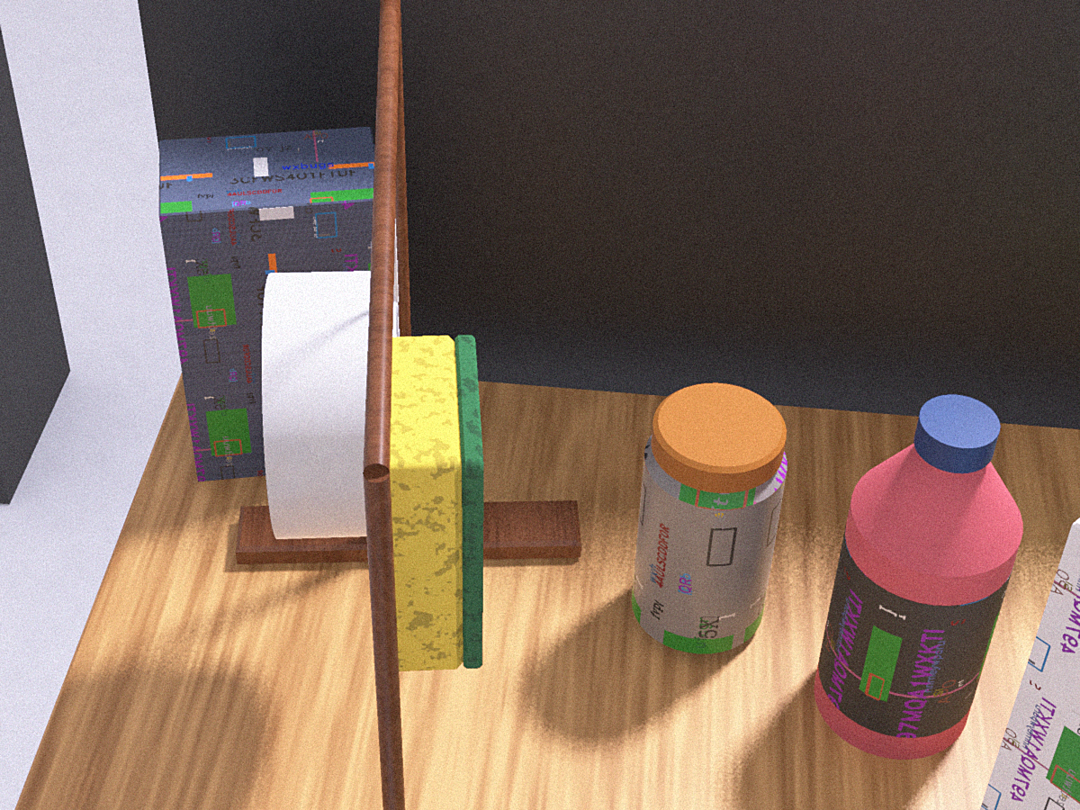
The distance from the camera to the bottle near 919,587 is twenty-six inches.
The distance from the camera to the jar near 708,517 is twenty-eight inches.
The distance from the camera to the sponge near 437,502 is nineteen inches.
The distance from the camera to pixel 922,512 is twenty-six inches.
